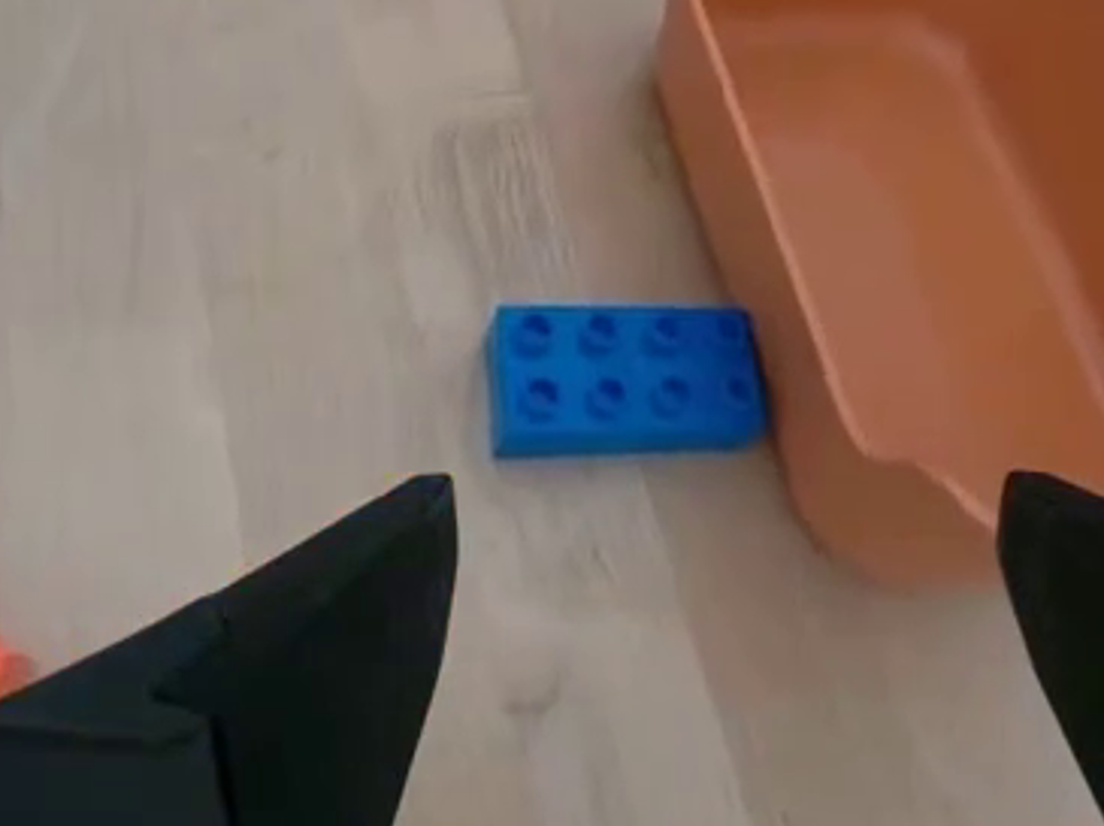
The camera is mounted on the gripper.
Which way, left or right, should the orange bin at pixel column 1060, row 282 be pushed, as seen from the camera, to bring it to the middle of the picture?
left
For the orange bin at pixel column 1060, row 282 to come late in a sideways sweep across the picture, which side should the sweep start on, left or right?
left
